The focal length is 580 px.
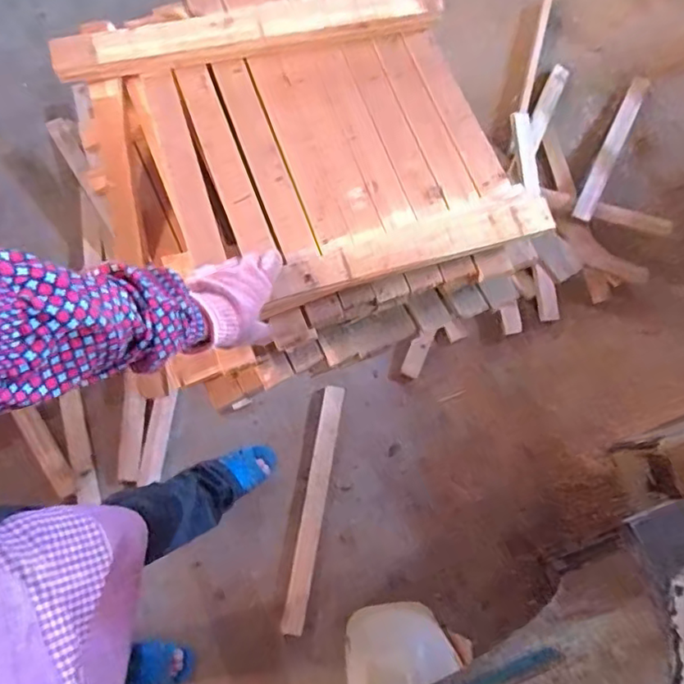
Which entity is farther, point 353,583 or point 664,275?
point 664,275

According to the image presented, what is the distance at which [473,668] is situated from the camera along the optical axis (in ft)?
2.616

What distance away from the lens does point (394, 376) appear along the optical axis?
1291 mm

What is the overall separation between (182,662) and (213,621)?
10.2 centimetres

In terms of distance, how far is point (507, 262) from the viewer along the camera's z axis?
2.394ft

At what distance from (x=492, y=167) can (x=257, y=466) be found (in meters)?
0.804

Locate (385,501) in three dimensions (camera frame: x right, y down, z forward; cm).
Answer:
(9.3, 34.3, 123.9)

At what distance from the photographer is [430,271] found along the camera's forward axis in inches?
28.05

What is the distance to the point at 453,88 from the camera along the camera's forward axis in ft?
2.635

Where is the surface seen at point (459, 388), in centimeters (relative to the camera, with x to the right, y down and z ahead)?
(27.8, 11.0, 136.4)

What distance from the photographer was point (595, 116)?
1671mm

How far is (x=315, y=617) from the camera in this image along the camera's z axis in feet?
3.925

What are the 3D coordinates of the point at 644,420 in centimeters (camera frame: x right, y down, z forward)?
(70.5, 18.3, 134.6)

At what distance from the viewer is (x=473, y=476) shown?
4.250 feet

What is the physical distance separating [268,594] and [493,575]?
48.1cm

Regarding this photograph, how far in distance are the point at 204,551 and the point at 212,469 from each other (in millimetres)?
182

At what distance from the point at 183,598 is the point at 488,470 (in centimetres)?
70.4

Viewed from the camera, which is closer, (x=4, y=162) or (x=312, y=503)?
(x=312, y=503)

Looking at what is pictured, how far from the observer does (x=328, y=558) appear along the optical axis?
3.946ft

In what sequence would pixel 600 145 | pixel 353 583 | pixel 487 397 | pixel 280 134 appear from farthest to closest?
pixel 600 145
pixel 487 397
pixel 353 583
pixel 280 134

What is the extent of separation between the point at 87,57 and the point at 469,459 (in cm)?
104.7

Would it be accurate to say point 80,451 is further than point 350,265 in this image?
Yes

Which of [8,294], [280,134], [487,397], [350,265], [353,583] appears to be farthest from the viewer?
[487,397]
